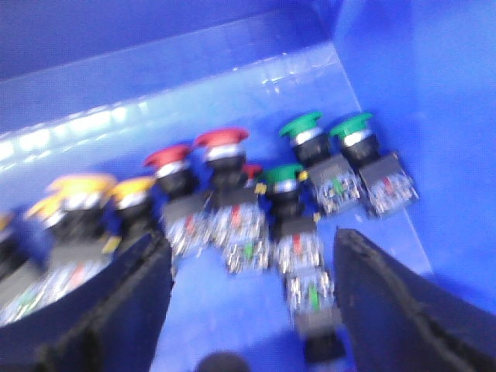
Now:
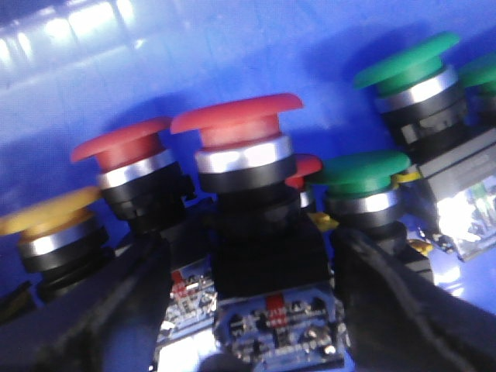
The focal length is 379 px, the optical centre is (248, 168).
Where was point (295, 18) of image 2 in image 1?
[252, 105]
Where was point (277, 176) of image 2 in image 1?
[236, 161]
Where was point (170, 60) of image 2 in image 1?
[190, 123]
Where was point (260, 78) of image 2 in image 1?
hidden
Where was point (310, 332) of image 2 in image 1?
[250, 228]
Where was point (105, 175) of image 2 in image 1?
[159, 171]
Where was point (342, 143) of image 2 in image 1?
[276, 165]
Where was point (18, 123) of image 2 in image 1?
[114, 150]
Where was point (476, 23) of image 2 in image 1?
[340, 110]
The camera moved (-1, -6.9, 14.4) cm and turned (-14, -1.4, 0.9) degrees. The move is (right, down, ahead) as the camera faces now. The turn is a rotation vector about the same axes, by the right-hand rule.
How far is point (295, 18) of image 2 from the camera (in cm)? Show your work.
In image 1: (252, 105)
Lens distortion: small
Without the rotation = (252, 105) rotated by (14, 1.4, -0.9) degrees = (260, 3)
Parallax in x = 260 − 295 = -35 px
Pixels from centre = 260 − 248 = 12 px
Depth = (focal length × move right − pixels from centre × move ahead) / parallax = (379 × (-1) − 12 × 14.4) / (-35) = (-379 − 172.8) / (-35) = -551.8 / (-35) = 15.8 cm
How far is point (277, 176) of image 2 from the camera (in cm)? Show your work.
In image 1: (236, 161)
Lens distortion: small
Without the rotation = (236, 161) rotated by (14, 1.4, -0.9) degrees = (244, 66)
Parallax in y = 66 − 176 = -110 px
Pixels from centre = 66 − 168 = -102 px
Depth = (focal length × move down − pixels from centre × move ahead) / parallax = (379 × (-6.9) − (-102) × 14.4) / (-110) = (-2615.1 − (-1468.8)) / (-110) = -1146.3 / (-110) = 10.4 cm
